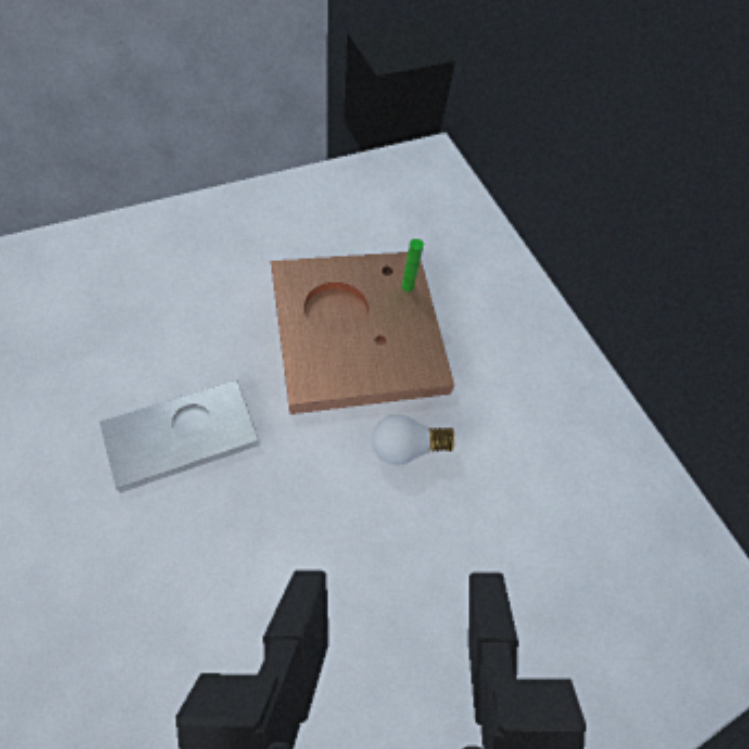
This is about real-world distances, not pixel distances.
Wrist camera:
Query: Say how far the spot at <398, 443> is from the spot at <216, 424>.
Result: 4.7 inches
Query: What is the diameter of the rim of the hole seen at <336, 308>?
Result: 1.9 inches
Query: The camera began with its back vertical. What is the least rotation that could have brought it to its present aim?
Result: 61 deg
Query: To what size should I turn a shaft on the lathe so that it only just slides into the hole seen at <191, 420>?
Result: 0.9 inches
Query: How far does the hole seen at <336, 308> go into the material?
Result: 0.3 inches
